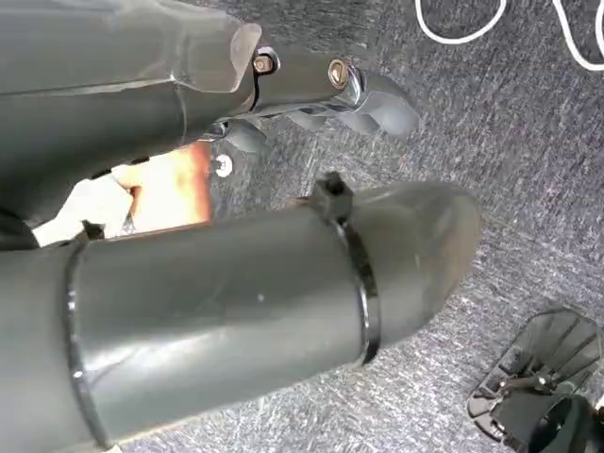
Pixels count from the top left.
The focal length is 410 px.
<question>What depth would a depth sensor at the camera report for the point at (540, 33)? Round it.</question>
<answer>22 inches</answer>
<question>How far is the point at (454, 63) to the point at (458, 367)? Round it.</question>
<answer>20 inches</answer>
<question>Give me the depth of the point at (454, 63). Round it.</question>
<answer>25 inches</answer>
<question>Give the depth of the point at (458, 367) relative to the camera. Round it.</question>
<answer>27 inches</answer>
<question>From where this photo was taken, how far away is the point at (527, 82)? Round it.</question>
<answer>23 inches</answer>
